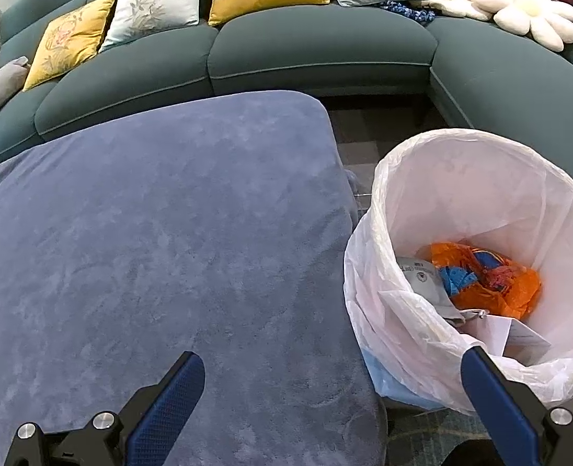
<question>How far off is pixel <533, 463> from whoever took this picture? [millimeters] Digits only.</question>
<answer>42</answer>
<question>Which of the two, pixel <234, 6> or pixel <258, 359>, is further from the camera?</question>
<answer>pixel <234, 6></answer>
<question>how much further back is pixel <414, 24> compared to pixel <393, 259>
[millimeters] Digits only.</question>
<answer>663</answer>
